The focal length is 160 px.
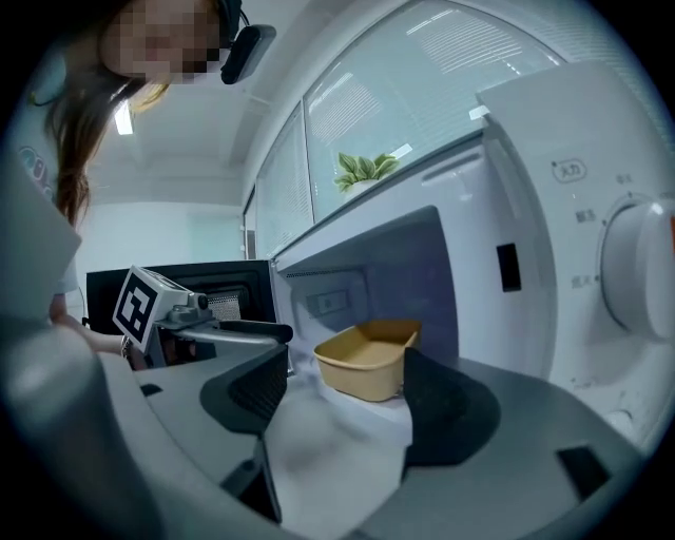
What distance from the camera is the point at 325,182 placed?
65.8 cm

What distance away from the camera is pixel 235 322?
18.3 cm

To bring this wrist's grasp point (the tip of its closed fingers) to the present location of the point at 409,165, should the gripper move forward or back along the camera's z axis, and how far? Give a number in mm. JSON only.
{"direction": "back", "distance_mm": 18}

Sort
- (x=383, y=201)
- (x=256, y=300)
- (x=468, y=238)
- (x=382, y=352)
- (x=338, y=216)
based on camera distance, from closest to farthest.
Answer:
(x=468, y=238), (x=383, y=201), (x=338, y=216), (x=382, y=352), (x=256, y=300)

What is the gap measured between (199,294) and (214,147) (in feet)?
10.798

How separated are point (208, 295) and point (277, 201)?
105.0 centimetres

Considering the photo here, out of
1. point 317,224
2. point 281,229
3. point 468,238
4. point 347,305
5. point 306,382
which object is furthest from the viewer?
point 281,229

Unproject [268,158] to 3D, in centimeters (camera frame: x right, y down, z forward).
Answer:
(-72.4, -113.3, 135.0)

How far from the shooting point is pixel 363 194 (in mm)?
122

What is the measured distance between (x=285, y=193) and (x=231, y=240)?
172.6cm

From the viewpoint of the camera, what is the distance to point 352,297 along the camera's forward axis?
1.439 ft

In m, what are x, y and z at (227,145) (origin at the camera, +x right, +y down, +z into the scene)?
(-1.793, -1.998, 1.837)

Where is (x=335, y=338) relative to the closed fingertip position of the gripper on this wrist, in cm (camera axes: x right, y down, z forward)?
(0.1, 4.9, 12.3)

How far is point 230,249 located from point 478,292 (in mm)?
2686

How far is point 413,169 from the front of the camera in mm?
90

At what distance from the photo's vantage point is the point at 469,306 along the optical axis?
0.242 feet

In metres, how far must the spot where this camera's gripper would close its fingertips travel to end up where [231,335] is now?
0.088

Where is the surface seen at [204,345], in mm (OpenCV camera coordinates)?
(-118, 65, 106)

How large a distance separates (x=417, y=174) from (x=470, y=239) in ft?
0.177

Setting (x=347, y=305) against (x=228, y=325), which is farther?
(x=347, y=305)

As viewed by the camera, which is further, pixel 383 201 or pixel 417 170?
pixel 383 201

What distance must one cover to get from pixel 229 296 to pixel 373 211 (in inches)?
11.13

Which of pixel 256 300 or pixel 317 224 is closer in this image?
pixel 317 224

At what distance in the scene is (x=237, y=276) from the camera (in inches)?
10.29

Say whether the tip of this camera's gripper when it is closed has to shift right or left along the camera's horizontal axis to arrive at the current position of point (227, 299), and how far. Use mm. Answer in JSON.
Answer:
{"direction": "left", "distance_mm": 198}

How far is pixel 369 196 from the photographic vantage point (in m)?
0.120

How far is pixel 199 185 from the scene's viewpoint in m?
1.936
